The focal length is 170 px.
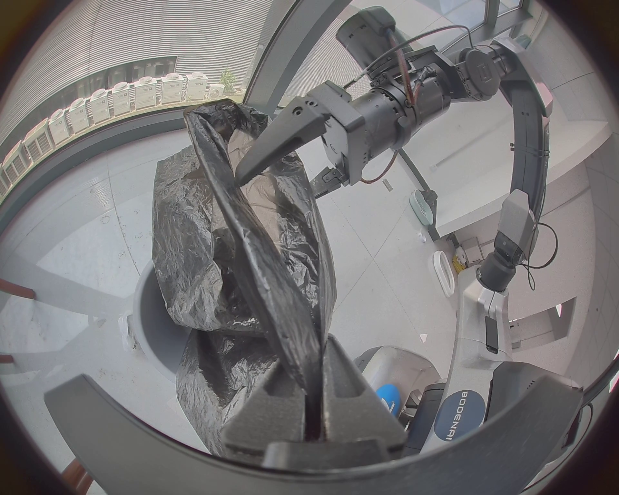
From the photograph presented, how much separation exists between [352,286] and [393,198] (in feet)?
3.294

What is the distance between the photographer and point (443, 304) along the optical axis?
122.2 cm

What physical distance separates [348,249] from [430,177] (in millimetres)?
2470

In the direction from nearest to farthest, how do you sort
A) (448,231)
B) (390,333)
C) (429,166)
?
1. (390,333)
2. (448,231)
3. (429,166)

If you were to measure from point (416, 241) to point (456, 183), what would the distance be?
65.21 inches

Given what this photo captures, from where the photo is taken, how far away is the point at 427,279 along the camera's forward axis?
1157 mm

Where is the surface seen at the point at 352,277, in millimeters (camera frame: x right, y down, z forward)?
(186, 129, 697)

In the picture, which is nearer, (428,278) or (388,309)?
(388,309)

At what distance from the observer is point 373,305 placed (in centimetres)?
71.0

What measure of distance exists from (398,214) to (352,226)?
66.6cm

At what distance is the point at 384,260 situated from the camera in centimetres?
88.3

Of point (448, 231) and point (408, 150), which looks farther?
point (408, 150)

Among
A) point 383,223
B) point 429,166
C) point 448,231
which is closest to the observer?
point 383,223

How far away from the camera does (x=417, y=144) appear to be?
2.019m

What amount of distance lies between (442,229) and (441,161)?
1268 mm

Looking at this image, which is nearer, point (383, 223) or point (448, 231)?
point (383, 223)

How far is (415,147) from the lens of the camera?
2.066 meters

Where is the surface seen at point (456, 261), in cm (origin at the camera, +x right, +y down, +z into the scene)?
(220.2, 20.2, 199.6)

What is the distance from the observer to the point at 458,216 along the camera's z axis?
53.49 inches

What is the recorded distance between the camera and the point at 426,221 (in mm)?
1524

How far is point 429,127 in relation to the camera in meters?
1.756

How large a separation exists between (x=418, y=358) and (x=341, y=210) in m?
0.700

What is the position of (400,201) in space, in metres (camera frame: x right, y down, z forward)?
(0.832, -0.419, 1.378)
